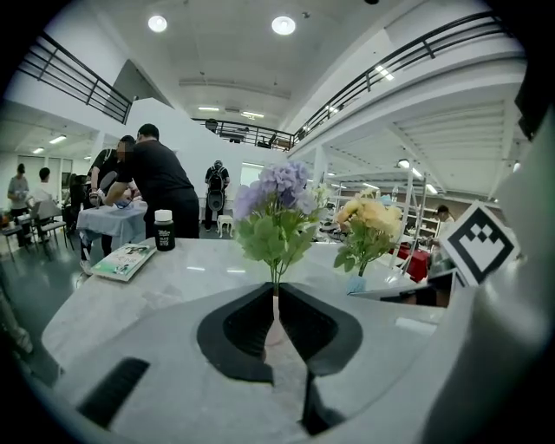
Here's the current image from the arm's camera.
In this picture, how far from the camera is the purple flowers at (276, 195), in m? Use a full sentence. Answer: The image puts the purple flowers at (276, 195) at a depth of 0.15 m.
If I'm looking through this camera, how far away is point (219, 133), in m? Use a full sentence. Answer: Along the camera's viewing axis, point (219, 133) is 4.11 m out.
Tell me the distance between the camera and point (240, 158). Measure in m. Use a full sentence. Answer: The distance from the camera to point (240, 158) is 3.49 m.
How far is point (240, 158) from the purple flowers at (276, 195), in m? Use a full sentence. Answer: Taking depth into account, point (240, 158) and the purple flowers at (276, 195) are 3.89 m apart.
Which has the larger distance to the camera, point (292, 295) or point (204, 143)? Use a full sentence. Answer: Out of point (292, 295) and point (204, 143), the one further from the camera is point (204, 143).
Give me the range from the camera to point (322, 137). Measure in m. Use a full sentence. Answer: The range from the camera to point (322, 137) is 2.74 m.
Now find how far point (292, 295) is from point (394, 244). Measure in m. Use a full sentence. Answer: The direct distance between point (394, 244) and point (292, 295) works out to 0.28 m.
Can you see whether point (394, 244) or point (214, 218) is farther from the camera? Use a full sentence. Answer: Of the two, point (394, 244) and point (214, 218), the farther is point (214, 218).
